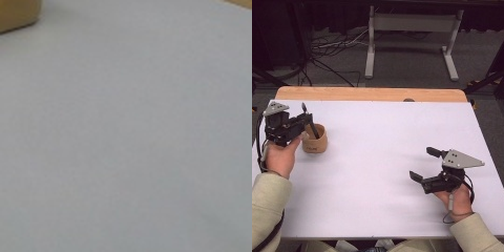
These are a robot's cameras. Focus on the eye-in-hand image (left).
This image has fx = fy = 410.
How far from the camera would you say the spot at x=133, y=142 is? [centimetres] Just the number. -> 25.2
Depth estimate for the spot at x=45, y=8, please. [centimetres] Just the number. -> 42.1
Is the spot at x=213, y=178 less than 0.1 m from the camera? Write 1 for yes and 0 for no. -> 0
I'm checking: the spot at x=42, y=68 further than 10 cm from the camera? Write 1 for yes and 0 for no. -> 1
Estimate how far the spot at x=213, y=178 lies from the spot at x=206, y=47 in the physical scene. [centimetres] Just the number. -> 16.3
